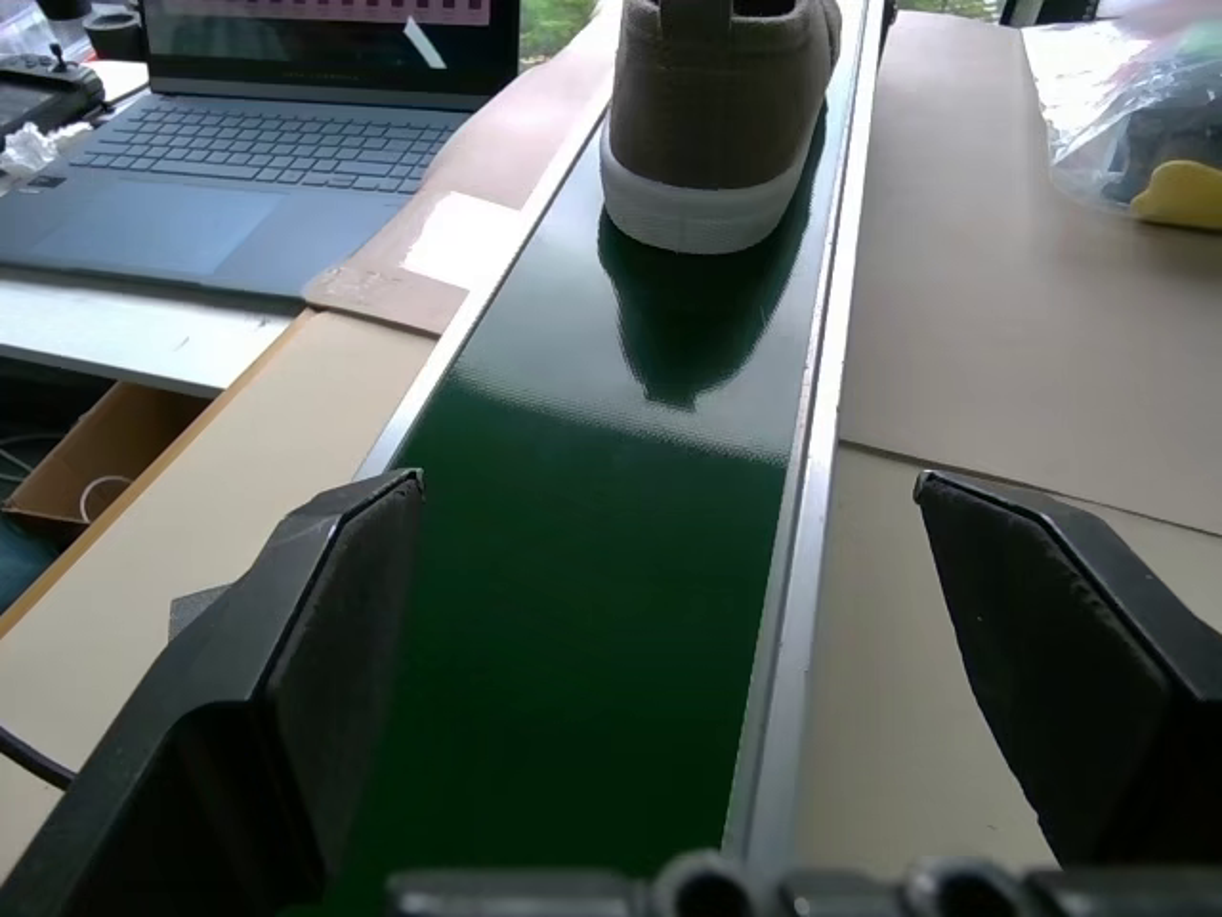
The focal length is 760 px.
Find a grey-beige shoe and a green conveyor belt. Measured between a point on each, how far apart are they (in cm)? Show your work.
Grey-beige shoe: at (722, 98), depth ≈ 19.4 cm
Green conveyor belt: at (590, 572), depth ≈ 15.2 cm
Difference across the image ≈ 12.1 cm
Depth difference = 19.4 − 15.2 = 4.2 cm
Total distance = √(difference across the image² + depth difference²) = √(12.1² + 4.2²) = 12.8 cm
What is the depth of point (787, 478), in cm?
16.3
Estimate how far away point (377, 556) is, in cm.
8.4
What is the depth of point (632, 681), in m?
0.14
